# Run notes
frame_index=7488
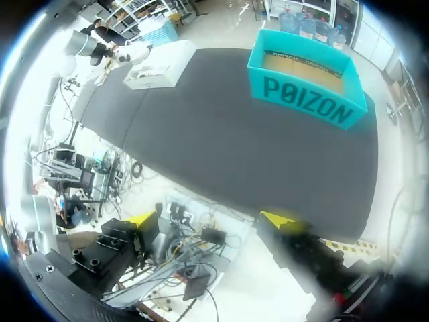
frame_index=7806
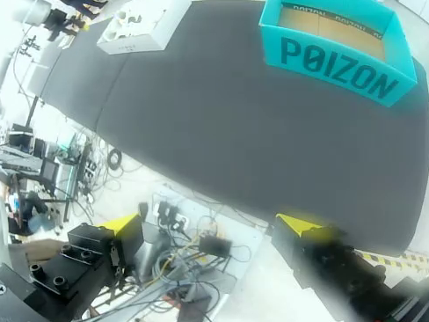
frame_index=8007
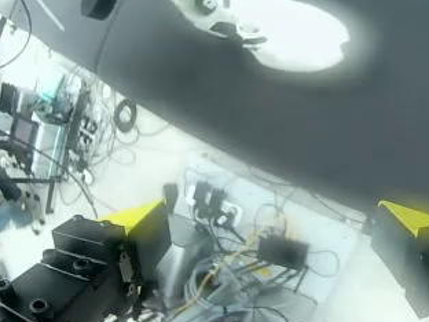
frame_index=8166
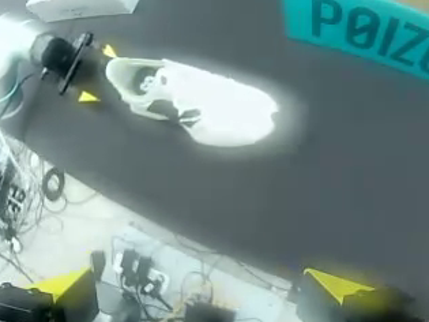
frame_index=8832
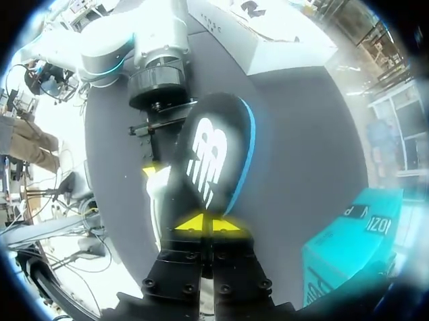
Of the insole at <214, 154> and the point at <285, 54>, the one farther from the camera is the point at <285, 54>.
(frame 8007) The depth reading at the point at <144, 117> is 165cm.
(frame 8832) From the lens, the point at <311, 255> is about 18cm away.
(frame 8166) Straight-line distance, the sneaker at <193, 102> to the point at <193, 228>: 20cm.
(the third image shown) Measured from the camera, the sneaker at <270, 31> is 37cm away.
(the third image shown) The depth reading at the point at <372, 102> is 38cm.
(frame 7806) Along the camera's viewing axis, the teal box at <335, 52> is 28cm out.
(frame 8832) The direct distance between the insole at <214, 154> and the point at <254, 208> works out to 17cm.
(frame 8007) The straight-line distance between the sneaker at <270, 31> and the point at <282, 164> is 21cm.
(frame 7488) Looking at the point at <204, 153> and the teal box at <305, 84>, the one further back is the point at <204, 153>.
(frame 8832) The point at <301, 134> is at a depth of 24cm.
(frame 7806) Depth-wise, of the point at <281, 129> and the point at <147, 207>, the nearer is the point at <281, 129>.
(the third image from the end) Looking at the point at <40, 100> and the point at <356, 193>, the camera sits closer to the point at <356, 193>.
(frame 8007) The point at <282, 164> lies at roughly 46cm from the camera.
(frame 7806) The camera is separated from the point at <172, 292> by 97cm.
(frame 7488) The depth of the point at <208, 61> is 58cm.
